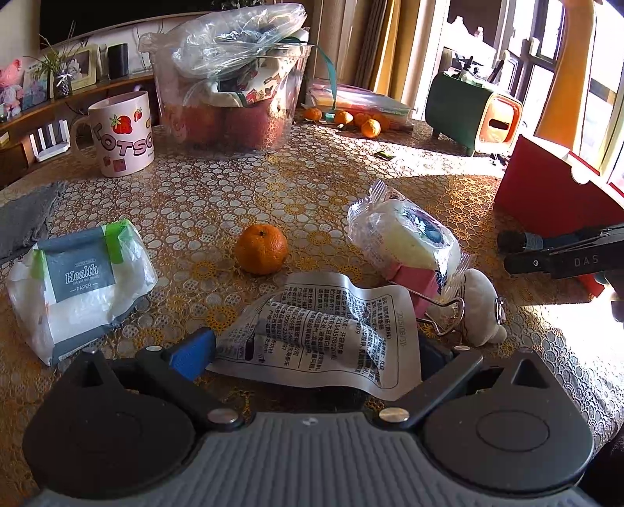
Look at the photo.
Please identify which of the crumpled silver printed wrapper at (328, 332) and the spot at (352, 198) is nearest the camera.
The closer one is the crumpled silver printed wrapper at (328, 332).

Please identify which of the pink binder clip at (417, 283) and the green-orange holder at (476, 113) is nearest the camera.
The closer one is the pink binder clip.

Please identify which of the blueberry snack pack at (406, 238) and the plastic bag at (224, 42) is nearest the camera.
The closer one is the blueberry snack pack.

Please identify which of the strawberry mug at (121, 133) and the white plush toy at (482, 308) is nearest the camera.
The closer one is the white plush toy.

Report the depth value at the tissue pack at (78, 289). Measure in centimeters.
13.8 cm from the camera.

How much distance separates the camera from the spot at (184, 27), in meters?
That's 0.233 m.

